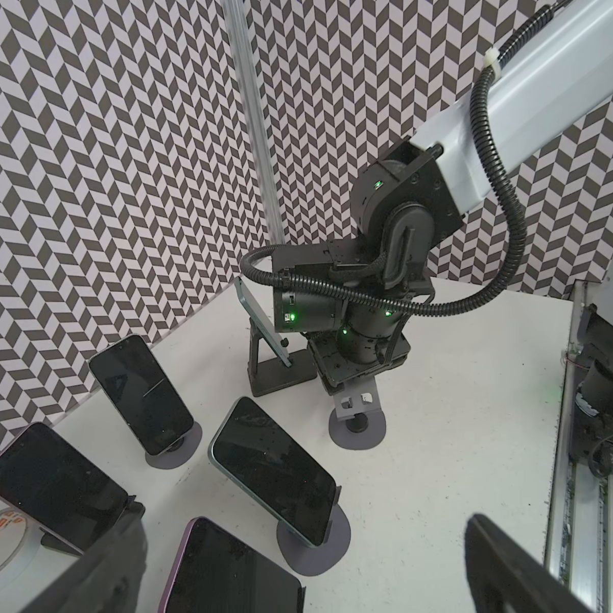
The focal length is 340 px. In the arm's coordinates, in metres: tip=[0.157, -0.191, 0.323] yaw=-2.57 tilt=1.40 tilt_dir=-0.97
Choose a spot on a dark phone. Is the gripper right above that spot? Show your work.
Dark phone: pixel (41, 475)
Spot straight below the gripper: below the picture
Gap right in the picture ≈ -0.303 m
Gap up in the picture ≈ 0.164 m
Picture right, in the arm's axes = (cos(yaw), sin(yaw)) = (cos(-2.57), sin(-2.57)) = (-0.841, -0.541)
Picture up, in the arm's axes = (-sin(yaw), cos(yaw)) = (0.541, -0.841)
Move = gap right * picture right + gap up * picture up = -0.303 * (-0.841, -0.541) + 0.164 * (0.541, -0.841) = (0.344, 0.026) m
Goal = tip + move = (0.157, -0.191) + (0.344, 0.026) = (0.501, -0.165) m
Length of the move = sqrt(0.344^2 + 0.026^2) = 0.345 m
Lined up (within 0.02 m)? 0.345 >= 0.02, so no
